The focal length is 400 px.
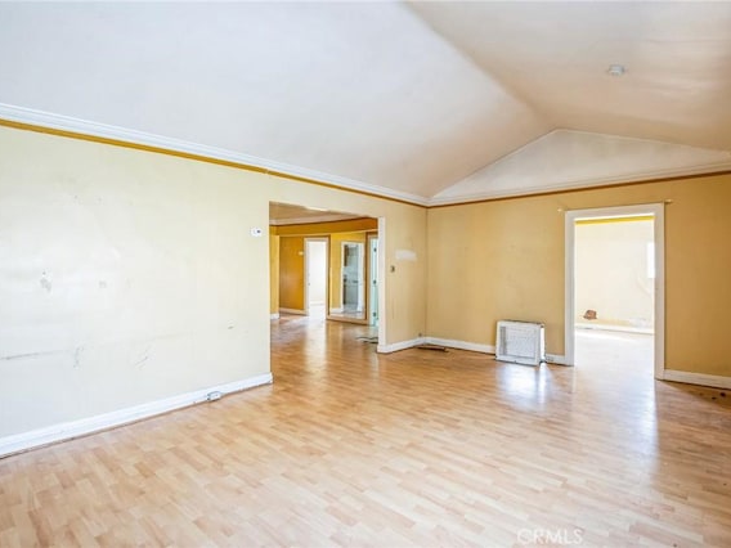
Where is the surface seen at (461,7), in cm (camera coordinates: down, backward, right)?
(-183, -276, 66)

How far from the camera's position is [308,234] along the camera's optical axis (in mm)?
10244

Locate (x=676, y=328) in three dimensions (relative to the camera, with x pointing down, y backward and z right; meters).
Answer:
(0.66, -4.85, 3.73)

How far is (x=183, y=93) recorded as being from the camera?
326cm

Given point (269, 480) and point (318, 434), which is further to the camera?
point (318, 434)

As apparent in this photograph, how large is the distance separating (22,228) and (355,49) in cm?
288

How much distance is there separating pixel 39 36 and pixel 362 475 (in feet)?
11.4

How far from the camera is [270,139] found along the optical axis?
4.11 metres

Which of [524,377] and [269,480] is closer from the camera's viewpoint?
[269,480]

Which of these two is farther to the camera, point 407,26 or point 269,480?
point 407,26

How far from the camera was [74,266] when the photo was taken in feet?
10.5

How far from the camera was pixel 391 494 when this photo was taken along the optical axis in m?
2.39

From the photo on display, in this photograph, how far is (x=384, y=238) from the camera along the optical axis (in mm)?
6234

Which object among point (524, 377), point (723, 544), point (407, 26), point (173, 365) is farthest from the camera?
point (524, 377)

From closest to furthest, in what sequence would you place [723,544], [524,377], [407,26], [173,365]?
[723,544], [407,26], [173,365], [524,377]

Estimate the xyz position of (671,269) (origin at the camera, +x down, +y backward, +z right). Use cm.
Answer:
(-5, -487, 368)

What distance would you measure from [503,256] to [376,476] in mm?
4474

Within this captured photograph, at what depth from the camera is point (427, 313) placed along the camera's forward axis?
7.05 m

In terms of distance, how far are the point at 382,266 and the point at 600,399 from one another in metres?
3.30

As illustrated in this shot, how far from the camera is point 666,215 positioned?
16.1ft

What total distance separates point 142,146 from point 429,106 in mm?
2827

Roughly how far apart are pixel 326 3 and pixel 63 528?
345cm

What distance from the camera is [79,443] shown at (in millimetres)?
3105
